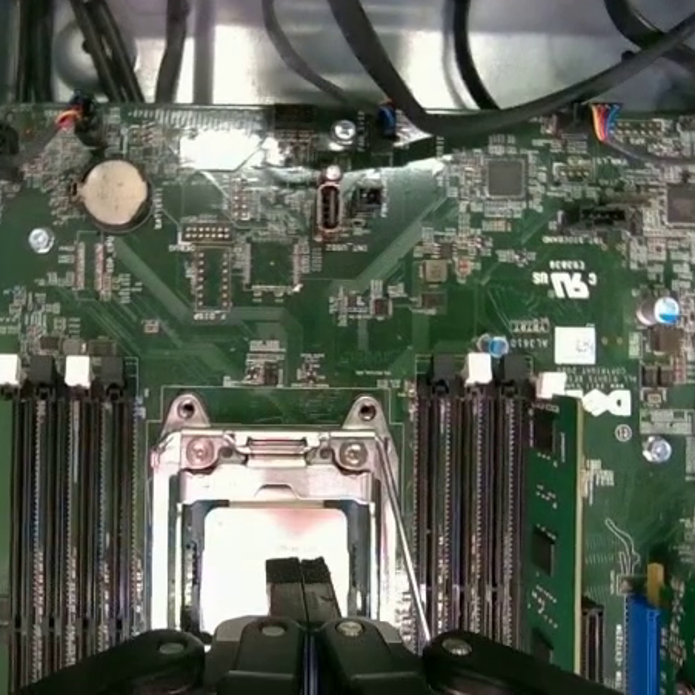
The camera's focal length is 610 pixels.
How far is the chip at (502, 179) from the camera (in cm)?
18.8
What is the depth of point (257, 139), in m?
0.192
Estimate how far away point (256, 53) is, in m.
0.207
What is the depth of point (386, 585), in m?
0.188
